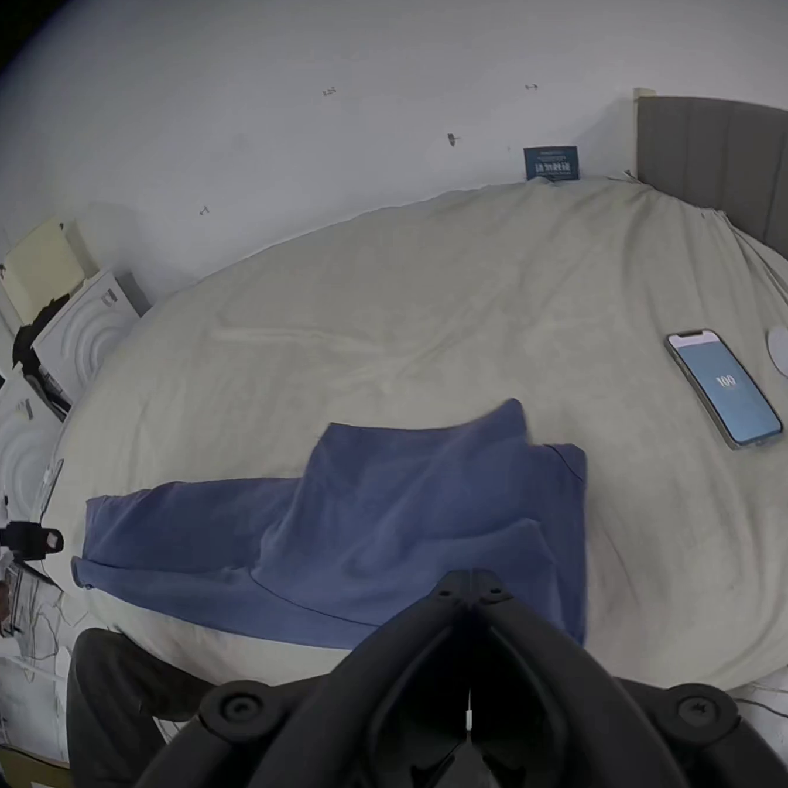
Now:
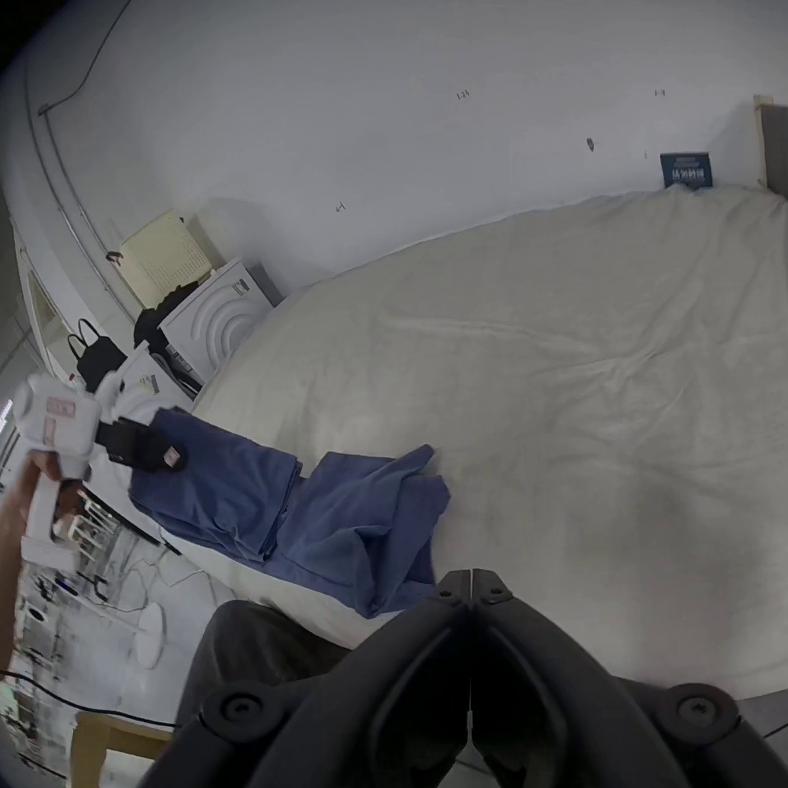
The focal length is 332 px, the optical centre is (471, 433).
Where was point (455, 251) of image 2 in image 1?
[296, 254]
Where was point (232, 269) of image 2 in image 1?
[102, 279]
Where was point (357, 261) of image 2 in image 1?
[218, 266]
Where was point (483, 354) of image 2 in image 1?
[279, 363]
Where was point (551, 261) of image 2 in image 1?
[374, 259]
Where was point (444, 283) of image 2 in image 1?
[273, 288]
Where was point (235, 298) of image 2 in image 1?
[103, 311]
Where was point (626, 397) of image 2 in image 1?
[398, 399]
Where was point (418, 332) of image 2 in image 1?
[235, 343]
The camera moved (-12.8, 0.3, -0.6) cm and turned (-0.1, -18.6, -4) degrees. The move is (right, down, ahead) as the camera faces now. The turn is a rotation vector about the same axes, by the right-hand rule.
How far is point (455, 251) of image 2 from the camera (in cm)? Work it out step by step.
Match in image 1: (296, 254)
Lens distortion: too large to triangulate
Depth: about 80.9 cm
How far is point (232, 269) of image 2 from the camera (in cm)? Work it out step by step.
Match in image 1: (102, 279)
Lens distortion: too large to triangulate
Depth: about 118.4 cm
